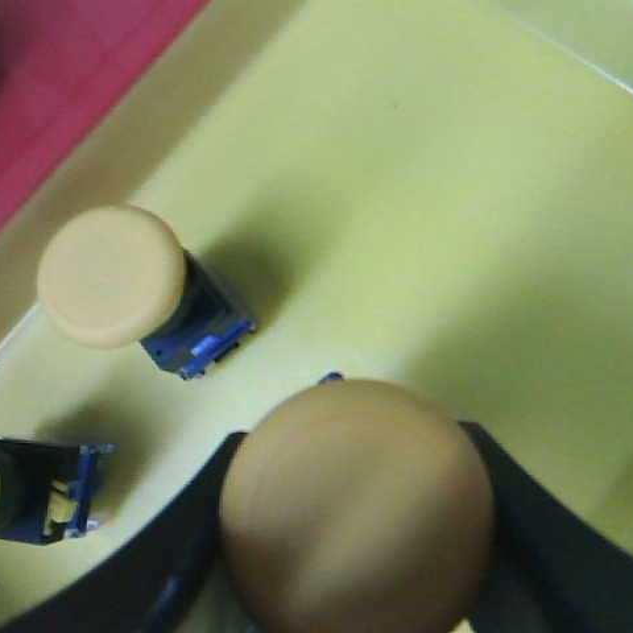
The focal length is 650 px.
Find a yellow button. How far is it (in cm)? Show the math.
Location: (110, 282)
Edges: (45, 309), (178, 242)
Size in pixels = √((178 - 45)² + (309 - 242)²) = 149 px
Actual size ≈ 3.7 cm
Depth = focal length · actual size / size in pixels = 650 · 3.7 / 149 = 16.1 cm
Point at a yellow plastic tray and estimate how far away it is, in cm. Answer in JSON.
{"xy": [445, 210], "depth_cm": 23.6}
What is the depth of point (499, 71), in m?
0.245
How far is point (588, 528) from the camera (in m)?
0.082
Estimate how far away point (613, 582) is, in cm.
6.9
